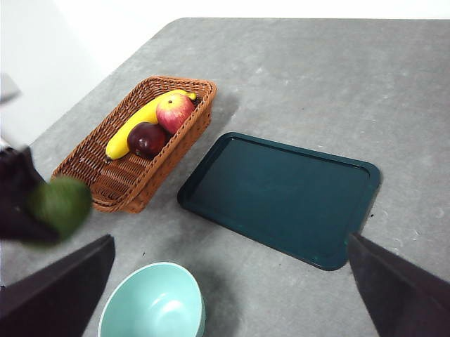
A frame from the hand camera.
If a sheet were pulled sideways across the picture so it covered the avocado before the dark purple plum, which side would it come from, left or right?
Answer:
left
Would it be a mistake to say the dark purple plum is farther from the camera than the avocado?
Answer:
no
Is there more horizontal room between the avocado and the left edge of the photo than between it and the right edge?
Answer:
no
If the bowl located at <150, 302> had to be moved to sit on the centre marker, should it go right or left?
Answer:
right
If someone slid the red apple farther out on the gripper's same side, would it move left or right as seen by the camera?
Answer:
left
